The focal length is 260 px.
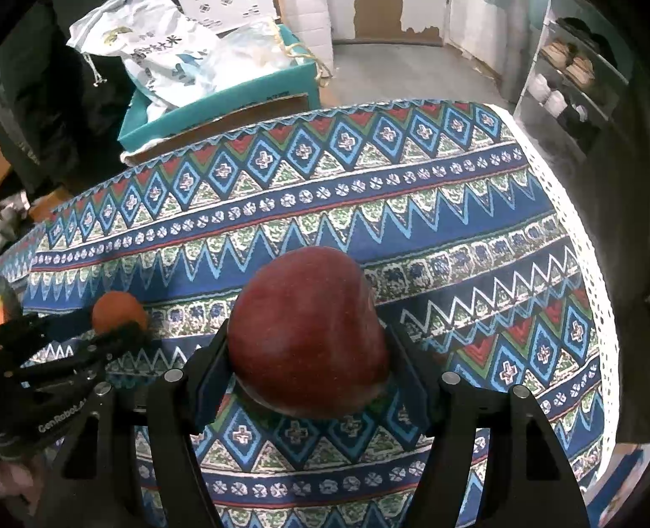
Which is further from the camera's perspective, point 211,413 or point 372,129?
point 372,129

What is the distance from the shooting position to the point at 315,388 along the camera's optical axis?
3.49 inches

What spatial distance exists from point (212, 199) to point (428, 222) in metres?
0.17

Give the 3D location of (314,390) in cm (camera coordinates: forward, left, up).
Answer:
(8.9, 0.4, -4.7)

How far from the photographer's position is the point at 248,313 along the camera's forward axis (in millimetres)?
95

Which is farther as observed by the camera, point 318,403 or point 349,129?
point 349,129

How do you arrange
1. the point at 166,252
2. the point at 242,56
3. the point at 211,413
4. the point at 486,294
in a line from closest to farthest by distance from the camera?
1. the point at 211,413
2. the point at 486,294
3. the point at 166,252
4. the point at 242,56

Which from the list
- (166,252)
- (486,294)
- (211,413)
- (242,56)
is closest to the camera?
(211,413)

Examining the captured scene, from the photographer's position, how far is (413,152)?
0.20 metres

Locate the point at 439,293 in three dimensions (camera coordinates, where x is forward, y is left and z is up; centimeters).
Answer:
(16.0, -7.6, -2.0)

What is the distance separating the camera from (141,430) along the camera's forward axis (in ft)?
0.43

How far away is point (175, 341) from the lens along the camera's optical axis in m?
0.16

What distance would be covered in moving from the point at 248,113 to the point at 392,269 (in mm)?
341

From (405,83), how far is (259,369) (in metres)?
1.17

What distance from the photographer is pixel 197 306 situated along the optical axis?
17.4 cm

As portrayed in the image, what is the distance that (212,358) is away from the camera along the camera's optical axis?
85mm

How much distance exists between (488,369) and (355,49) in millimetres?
1501

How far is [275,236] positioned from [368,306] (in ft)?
0.35

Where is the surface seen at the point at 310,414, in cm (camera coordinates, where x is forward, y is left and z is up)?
(9.4, 0.5, -6.2)

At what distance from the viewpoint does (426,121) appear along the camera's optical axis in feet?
0.65

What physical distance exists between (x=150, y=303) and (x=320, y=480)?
0.594 ft

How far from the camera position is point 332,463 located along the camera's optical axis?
125mm

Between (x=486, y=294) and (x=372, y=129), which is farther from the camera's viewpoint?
(x=372, y=129)
